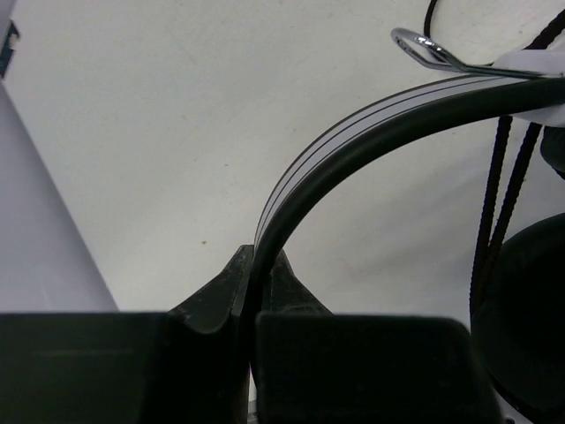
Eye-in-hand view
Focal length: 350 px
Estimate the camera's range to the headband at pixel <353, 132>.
around 10.2 cm
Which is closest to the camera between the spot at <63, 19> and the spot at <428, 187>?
the spot at <428, 187>
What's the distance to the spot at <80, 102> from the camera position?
around 50.8 cm
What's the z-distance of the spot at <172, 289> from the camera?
around 49.0 cm
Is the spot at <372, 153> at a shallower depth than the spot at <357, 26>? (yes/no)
yes
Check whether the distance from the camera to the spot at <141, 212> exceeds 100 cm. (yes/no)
no
